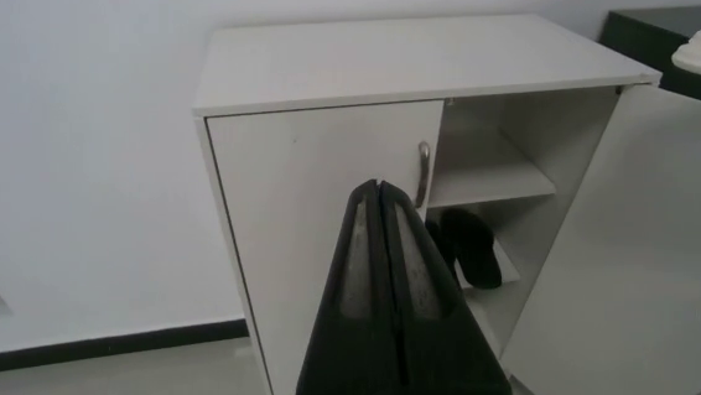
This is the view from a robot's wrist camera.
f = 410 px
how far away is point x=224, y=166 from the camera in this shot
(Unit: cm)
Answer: I'd estimate 47.8 centimetres.
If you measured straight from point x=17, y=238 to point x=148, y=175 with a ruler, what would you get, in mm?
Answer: The distance is about 337 millimetres.
